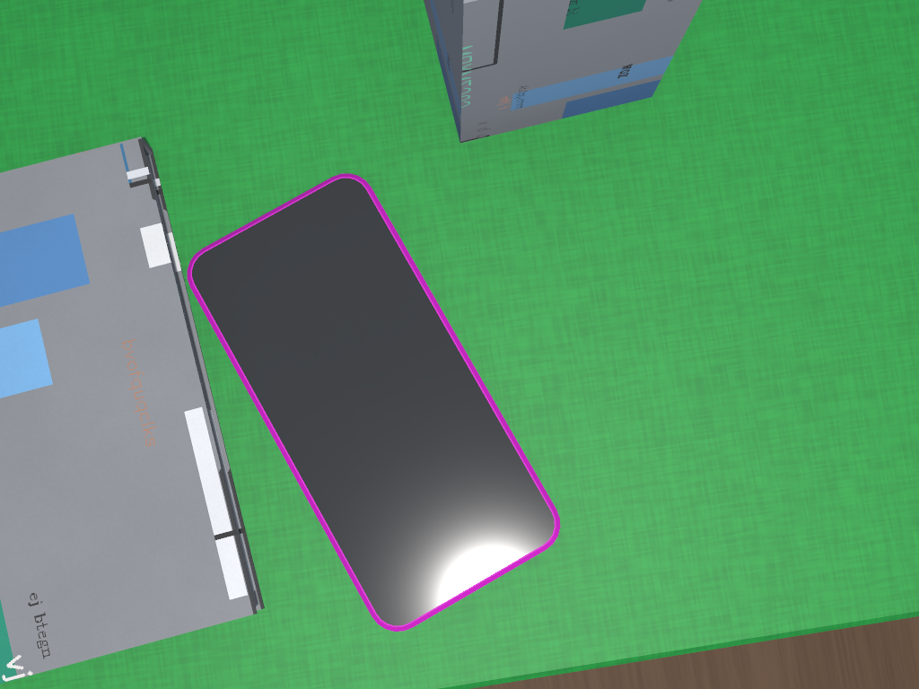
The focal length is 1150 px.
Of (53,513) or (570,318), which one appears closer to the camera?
(53,513)

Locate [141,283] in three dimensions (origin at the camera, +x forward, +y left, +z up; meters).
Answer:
(0.374, 0.103, 0.020)

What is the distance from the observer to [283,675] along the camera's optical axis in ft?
1.229

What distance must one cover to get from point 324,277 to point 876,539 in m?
0.202

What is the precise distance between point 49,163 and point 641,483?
8.73 inches

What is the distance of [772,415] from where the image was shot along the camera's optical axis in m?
0.386

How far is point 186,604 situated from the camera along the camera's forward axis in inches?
14.25

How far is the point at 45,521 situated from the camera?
1.196ft

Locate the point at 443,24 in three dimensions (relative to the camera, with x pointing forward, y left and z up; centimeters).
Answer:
(34.6, 0.5, 9.6)

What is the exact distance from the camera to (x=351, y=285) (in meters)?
0.381

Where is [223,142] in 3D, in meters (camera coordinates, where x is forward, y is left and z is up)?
(0.395, 0.081, 0.069)

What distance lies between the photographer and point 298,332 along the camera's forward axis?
0.380 meters

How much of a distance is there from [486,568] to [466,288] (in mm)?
93

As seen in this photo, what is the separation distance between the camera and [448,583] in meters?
0.370

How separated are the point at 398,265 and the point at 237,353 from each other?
2.38 inches

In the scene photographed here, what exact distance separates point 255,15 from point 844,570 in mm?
274

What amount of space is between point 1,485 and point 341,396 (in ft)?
0.364

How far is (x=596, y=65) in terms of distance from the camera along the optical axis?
35.0 cm

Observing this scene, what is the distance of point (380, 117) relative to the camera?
1.302 ft
